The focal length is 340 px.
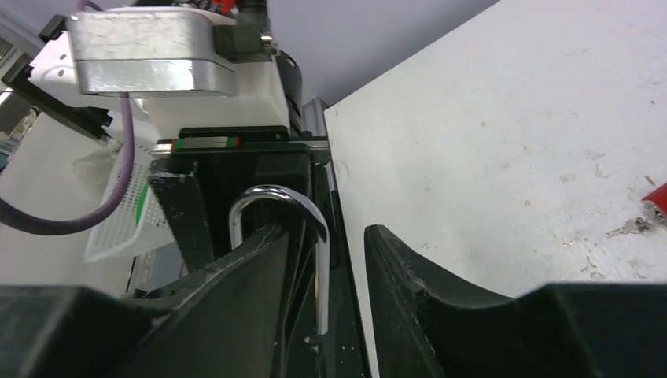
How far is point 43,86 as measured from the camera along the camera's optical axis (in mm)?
350

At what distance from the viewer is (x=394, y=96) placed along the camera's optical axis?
61.2 centimetres

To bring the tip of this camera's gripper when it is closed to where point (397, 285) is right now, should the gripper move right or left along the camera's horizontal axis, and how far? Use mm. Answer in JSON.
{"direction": "right", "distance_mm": 19}

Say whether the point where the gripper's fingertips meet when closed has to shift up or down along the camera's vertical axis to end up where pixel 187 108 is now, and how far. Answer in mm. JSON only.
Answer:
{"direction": "up", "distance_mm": 53}

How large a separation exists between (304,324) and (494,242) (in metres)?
0.278

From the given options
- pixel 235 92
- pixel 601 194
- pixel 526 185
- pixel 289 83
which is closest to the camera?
pixel 235 92

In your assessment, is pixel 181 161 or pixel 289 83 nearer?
pixel 181 161

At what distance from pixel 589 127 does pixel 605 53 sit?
0.374 ft

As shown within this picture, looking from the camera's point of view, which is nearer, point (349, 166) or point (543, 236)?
point (543, 236)

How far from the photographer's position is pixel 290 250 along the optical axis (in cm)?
16.3

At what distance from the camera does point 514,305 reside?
0.033m

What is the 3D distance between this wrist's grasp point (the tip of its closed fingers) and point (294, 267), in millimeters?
29

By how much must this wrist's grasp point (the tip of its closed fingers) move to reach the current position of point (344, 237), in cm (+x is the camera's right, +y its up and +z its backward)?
(2.4, -5.7, -37.7)

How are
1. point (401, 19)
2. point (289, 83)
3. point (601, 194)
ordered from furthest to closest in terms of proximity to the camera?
point (401, 19)
point (601, 194)
point (289, 83)

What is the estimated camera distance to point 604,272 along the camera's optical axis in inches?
12.75

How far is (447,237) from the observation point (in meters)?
0.431

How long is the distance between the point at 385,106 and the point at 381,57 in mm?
133

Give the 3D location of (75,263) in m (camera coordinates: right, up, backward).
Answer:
(-1.584, -0.465, -2.095)

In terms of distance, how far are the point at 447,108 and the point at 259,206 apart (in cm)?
45.4

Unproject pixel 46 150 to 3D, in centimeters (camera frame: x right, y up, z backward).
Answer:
(-193.9, 26.2, -230.0)

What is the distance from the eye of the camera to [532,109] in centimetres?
44.8

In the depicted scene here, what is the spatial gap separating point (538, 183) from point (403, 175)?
7.06 inches

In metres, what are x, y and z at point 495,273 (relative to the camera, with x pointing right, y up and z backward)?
(0.184, -0.095, -0.379)

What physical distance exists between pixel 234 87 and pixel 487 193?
381 mm

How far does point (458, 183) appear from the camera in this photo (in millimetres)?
459

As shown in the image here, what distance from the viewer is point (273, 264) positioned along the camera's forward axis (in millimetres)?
100

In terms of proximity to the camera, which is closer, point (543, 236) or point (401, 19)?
point (543, 236)
